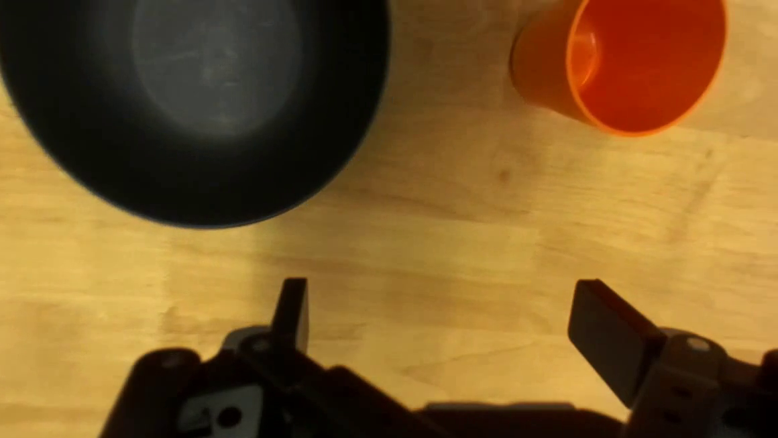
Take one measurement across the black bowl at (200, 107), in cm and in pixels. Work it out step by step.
Physical span ≈ 15.8 cm
Opposite edges: (19, 114), (375, 114)
Span in the image = 375 − 19 = 356 px
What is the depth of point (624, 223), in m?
0.336
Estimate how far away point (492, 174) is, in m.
0.316
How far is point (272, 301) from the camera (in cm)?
32.5
